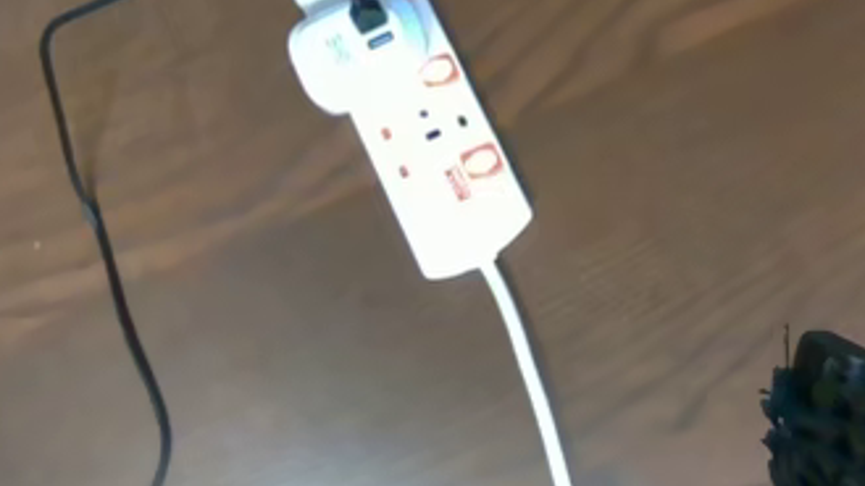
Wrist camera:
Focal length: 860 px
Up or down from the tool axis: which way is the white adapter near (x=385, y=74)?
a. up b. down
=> b. down
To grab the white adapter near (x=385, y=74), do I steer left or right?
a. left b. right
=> b. right
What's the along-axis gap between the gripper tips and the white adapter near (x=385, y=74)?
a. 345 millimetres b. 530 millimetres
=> a. 345 millimetres
